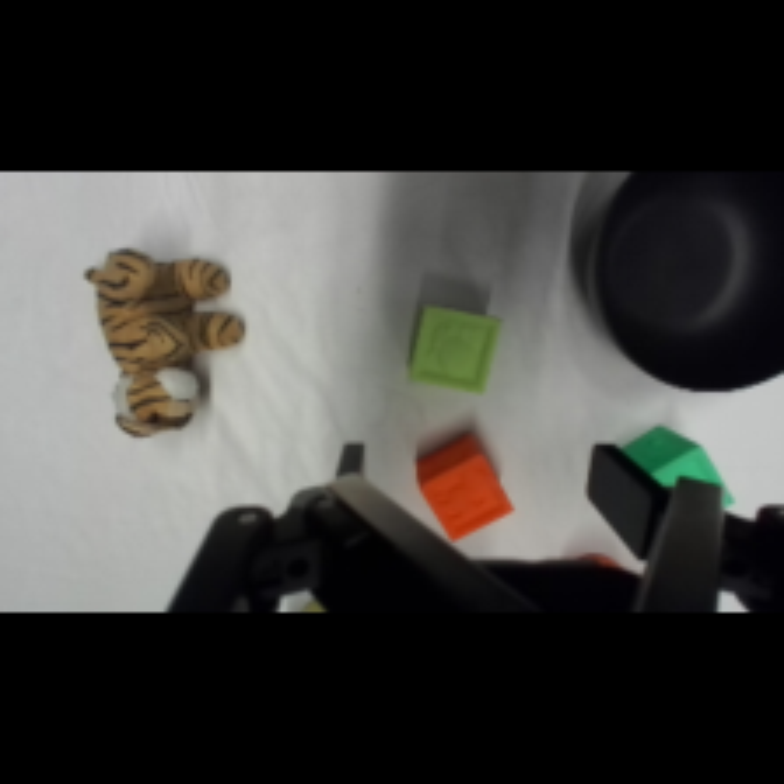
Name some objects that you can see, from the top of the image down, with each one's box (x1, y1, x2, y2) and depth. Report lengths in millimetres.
1. black bowl: [588, 172, 784, 392], 337 mm
2. tiger plush toy: [88, 252, 245, 438], 286 mm
3. teal green block: [410, 308, 500, 396], 303 mm
4. teal green block: [623, 427, 735, 508], 324 mm
5. orange block: [416, 434, 514, 542], 324 mm

